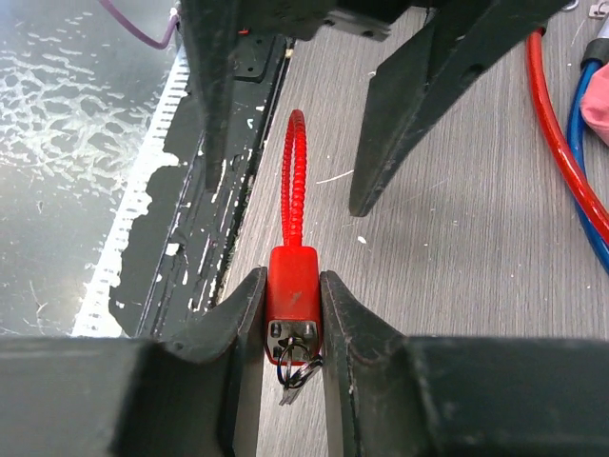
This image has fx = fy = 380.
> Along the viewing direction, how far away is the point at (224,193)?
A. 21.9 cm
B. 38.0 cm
B. 38.0 cm
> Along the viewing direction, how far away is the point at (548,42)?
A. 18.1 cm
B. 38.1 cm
B. 38.1 cm
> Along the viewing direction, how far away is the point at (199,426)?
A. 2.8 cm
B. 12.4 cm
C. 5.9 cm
C. 5.9 cm
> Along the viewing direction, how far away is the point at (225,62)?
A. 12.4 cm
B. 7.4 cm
A. 12.4 cm
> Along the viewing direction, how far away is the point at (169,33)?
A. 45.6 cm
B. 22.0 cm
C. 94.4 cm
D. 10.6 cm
A. 45.6 cm
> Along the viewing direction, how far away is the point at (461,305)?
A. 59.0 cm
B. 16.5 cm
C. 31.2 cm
C. 31.2 cm
